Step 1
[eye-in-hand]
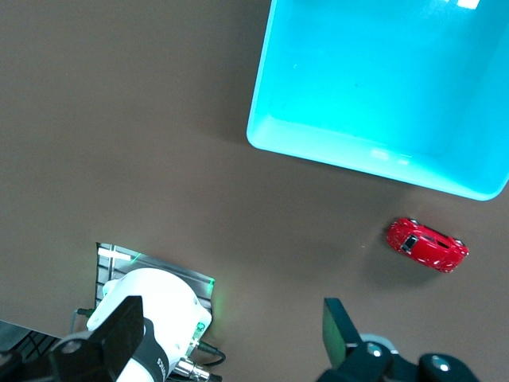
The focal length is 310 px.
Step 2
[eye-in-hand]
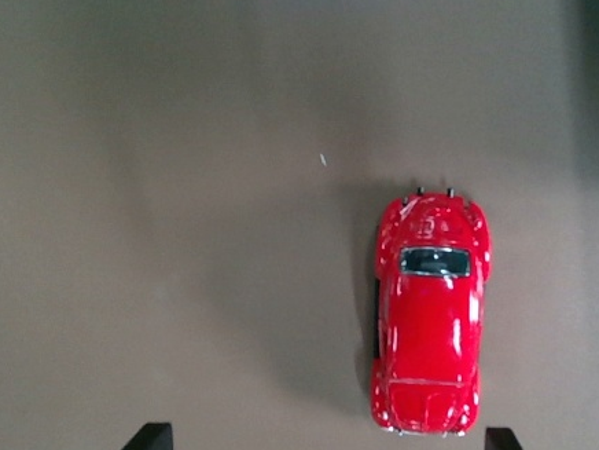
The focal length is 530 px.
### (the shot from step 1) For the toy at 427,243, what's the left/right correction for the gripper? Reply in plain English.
The left/right displacement of the toy at 427,243 relative to the tool tip is 229 mm right.

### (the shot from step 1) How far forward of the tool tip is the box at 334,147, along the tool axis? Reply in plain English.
The remaining forward travel before the fingers are even with the box at 334,147 is 176 mm.

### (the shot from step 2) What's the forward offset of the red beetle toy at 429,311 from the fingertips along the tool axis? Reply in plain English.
The forward distance from the fingertips along the gripper's pointing direction to the red beetle toy at 429,311 is 39 mm.

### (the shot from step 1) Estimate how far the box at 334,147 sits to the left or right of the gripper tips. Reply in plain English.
The TCP must translate sideways to align with the box at 334,147, by 96 mm right.

